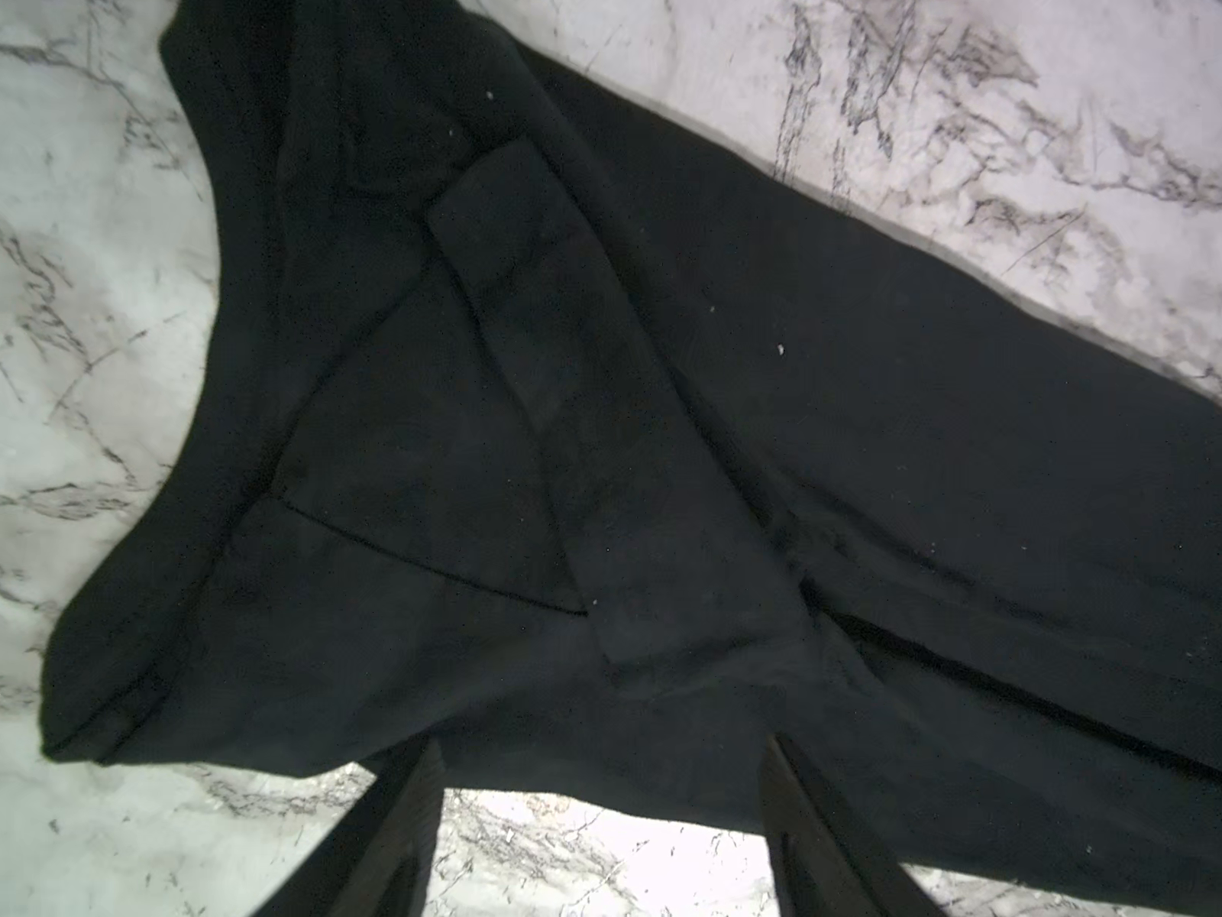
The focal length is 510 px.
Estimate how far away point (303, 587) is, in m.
0.17
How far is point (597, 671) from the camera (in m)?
0.19
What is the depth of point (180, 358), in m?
0.16
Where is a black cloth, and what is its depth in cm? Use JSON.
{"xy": [636, 475], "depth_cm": 16.7}
